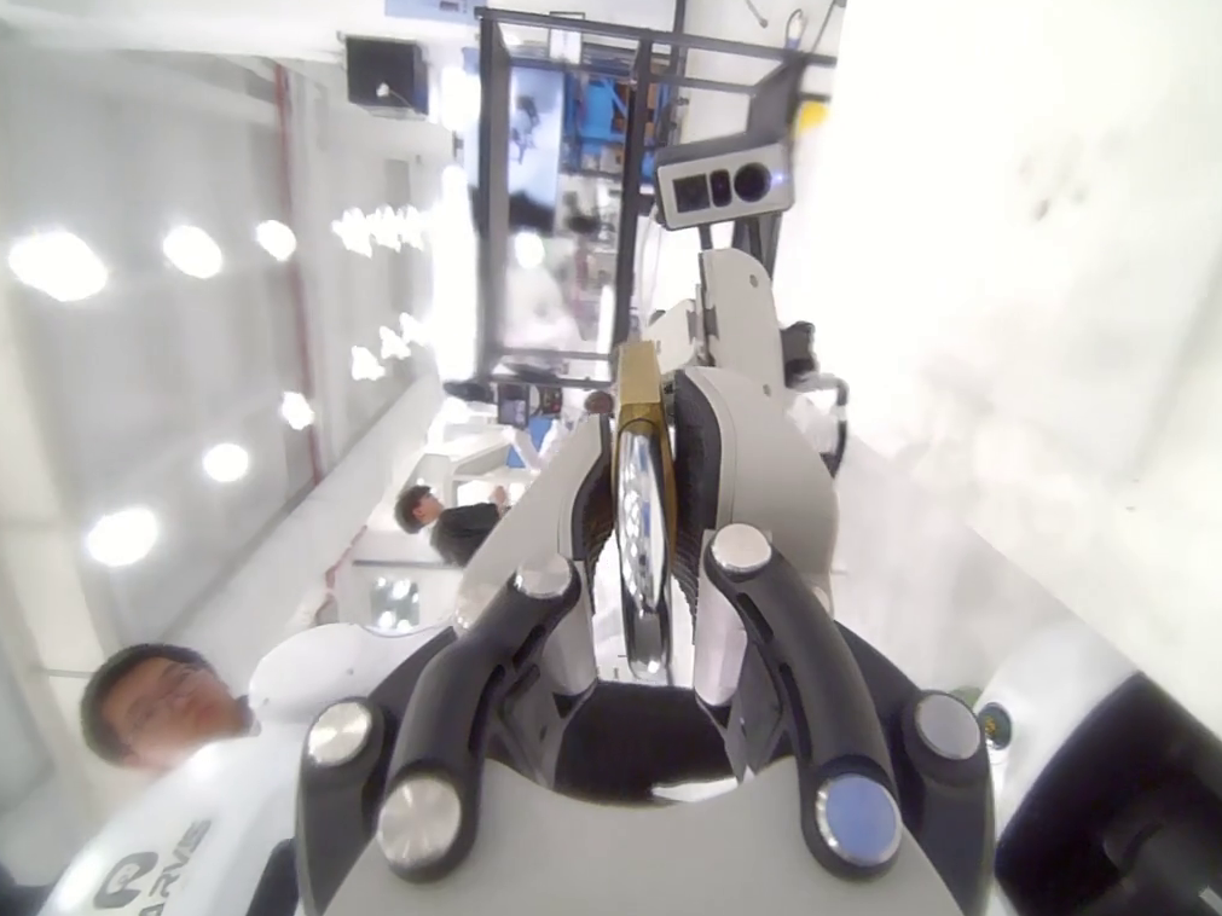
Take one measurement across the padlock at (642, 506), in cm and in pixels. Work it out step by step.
Actual size ≈ 1.1 cm
Endpoints: (616, 507), (675, 505)
Apparent size = √((675 - 616)² + (507 - 505)²) = 59 px
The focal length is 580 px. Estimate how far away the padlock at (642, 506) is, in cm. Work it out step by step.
Distance = focal length × actual size / apparent size = 580 × 1.1 / 59 = 10.8 cm
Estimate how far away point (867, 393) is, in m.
0.512
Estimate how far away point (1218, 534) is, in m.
0.217
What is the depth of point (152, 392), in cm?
374.0
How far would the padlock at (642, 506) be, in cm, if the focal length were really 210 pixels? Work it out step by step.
Distance = focal length × actual size / apparent size = 210 × 1.1 / 59 = 3.9 cm
